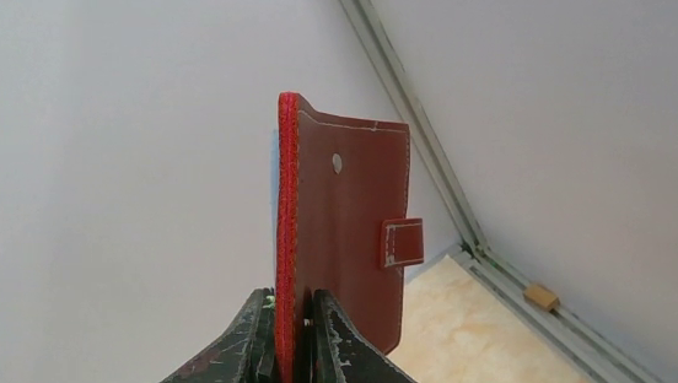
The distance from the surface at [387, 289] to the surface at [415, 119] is 27 inches.
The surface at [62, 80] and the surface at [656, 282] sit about 28 inches from each other.
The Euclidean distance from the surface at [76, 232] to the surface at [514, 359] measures 25 inches.
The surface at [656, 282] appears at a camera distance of 20 inches.
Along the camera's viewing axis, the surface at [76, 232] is 29 inches out.
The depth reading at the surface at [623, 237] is 21 inches.
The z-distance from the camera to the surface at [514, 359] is 28 inches.
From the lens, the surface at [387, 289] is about 7 inches away.
